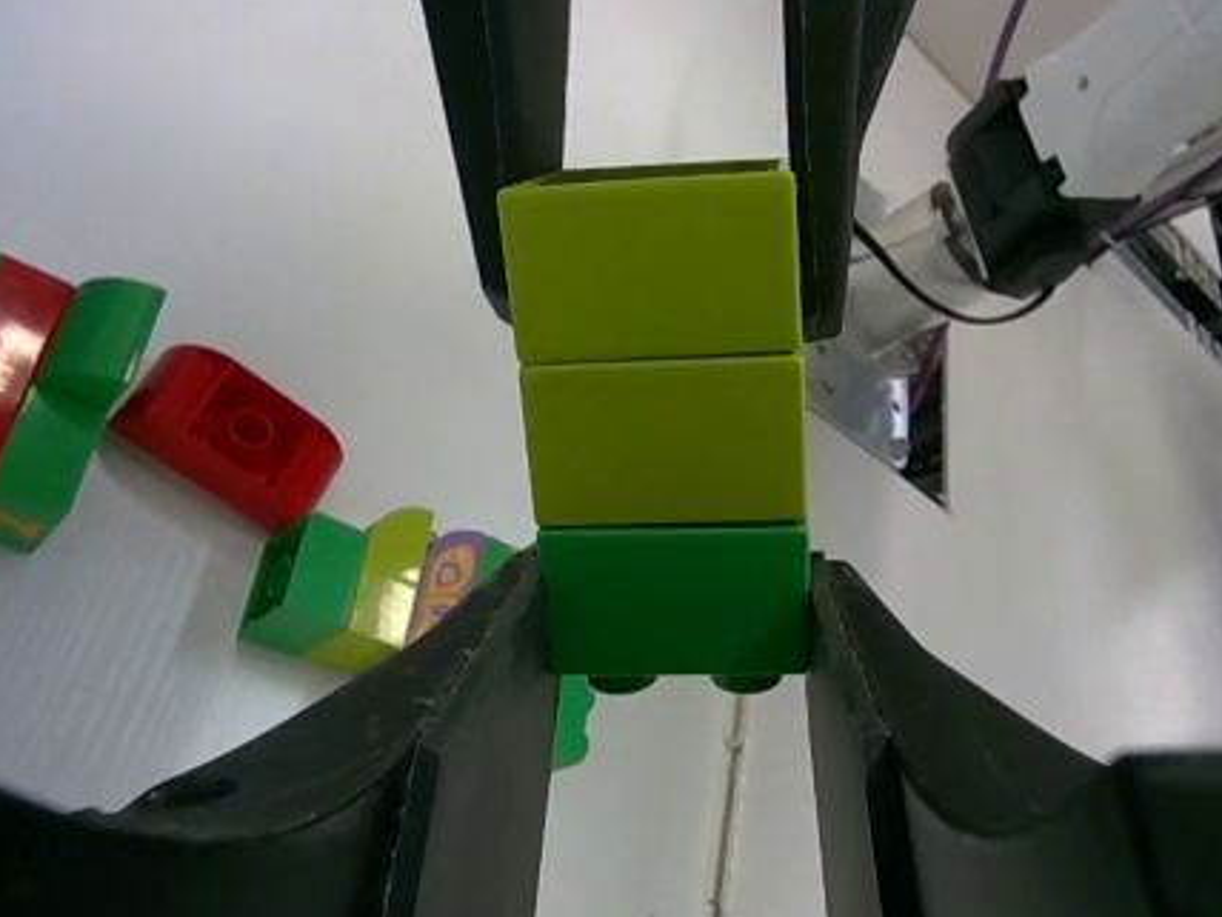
Q: How far from the camera would you say the green lego @ (643, 601) is in cm?
A: 13.4 centimetres
Q: Jaw opening for the green brick @ (669, 261) in cm?
A: 2.0 centimetres
Q: Roughly how long would you say the green brick @ (669, 261) is in cm?
A: 3.2 centimetres
Q: Checking: how far is the red lego @ (204, 415) from my camera right now in cm?
A: 32.1 centimetres
